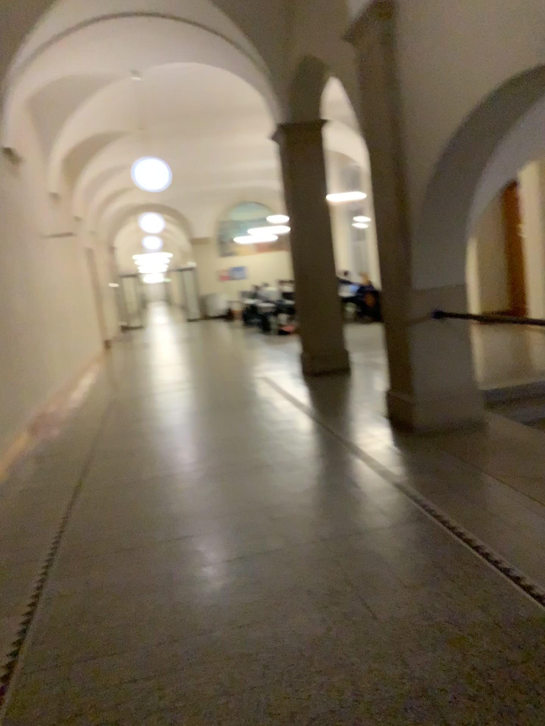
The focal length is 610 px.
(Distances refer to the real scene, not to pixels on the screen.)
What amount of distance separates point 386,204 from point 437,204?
0.56 meters

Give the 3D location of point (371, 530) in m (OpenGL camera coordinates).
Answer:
(0.54, -0.94, -3.26)

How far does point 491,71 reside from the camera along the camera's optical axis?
3.49 metres

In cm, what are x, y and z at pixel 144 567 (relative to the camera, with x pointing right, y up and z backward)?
(-65, -109, -313)

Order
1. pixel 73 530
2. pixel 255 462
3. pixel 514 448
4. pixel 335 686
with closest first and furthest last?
pixel 335 686 → pixel 73 530 → pixel 514 448 → pixel 255 462

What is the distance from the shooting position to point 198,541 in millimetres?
3369

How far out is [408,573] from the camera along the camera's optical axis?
2.76m

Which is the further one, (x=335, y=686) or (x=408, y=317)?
(x=408, y=317)

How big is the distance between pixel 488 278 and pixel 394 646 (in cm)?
336

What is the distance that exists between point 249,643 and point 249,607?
0.88 ft

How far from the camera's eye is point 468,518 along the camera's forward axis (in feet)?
10.7

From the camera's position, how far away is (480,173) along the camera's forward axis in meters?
4.36

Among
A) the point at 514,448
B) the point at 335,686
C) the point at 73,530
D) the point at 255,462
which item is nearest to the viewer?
the point at 335,686

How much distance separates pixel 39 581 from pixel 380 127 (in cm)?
401

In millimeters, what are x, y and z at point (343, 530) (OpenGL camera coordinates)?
(392, -952, -3303)

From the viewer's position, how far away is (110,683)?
2.23m

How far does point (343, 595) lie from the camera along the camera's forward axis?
264 cm

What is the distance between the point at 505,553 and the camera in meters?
2.85

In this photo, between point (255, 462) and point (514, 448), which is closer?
point (514, 448)

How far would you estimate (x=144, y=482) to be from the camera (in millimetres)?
4477

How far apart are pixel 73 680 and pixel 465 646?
4.76ft

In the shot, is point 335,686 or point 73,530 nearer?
point 335,686

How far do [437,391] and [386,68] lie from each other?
8.46 feet
